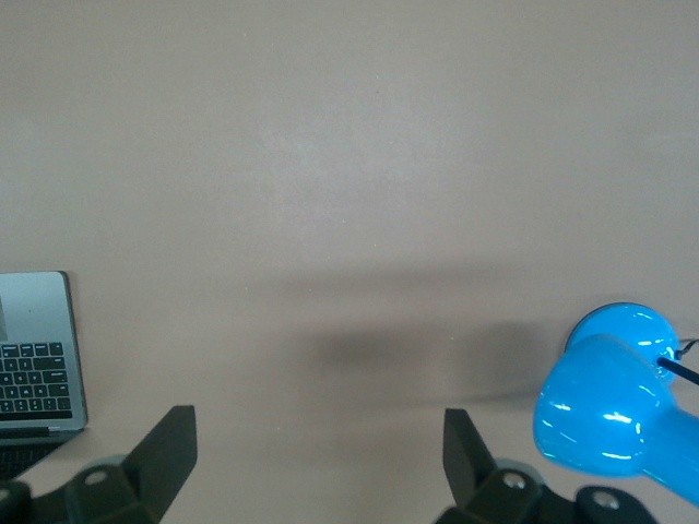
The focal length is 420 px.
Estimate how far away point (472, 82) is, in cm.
48.5
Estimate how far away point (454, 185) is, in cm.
50.1
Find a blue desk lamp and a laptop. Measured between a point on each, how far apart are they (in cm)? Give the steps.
Blue desk lamp: pixel (609, 419), depth ≈ 28.9 cm
Laptop: pixel (42, 395), depth ≈ 54.5 cm
Offset in the image plane ≈ 58.5 cm
Depth offset = 54.5 − 28.9 = 25.6 cm
Total distance = √(offset in the image plane² + depth offset²) = √(58.5² + 25.6²) = 63.9 cm
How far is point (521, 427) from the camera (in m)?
0.538
